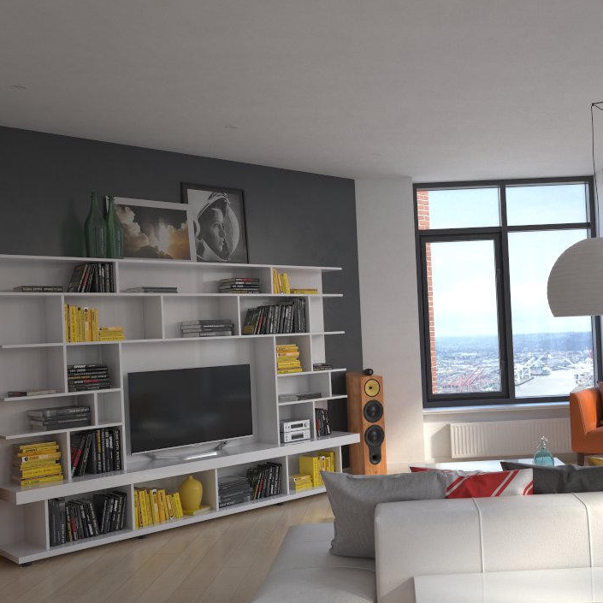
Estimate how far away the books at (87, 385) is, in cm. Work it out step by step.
Edges: (68, 389), (111, 383)
Real size ≈ 31.0 cm
Apparent size = sqrt((111 - 68)^2 + (389 - 383)^2) = 43 px
Focal length ≈ 760 px
Distance from the camera = focal length * real size / apparent size = 760 * 31.0 / 43 = 547.9 cm
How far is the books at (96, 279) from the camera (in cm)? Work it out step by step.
Edges: (97, 262), (96, 292)
Real size ≈ 21.7 cm
Apparent size = sqrt((97 - 96)^2 + (292 - 262)^2) = 30 px
Distance from the camera = focal length * real size / apparent size = 760 * 21.7 / 30 = 549.7 cm
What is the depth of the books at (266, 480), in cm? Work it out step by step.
Edges: (266, 463), (265, 497)
Real size ≈ 28.9 cm
Apparent size = sqrt((266 - 265)^2 + (497 - 463)^2) = 34 px
Distance from the camera = focal length * real size / apparent size = 760 * 28.9 / 34 = 646.0 cm
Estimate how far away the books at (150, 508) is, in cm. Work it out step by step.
Edges: (147, 489), (153, 523)
Real size ≈ 25.9 cm
Apparent size = sqrt((153 - 147)^2 + (523 - 489)^2) = 35 px
Distance from the camera = focal length * real size / apparent size = 760 * 25.9 / 35 = 562.4 cm
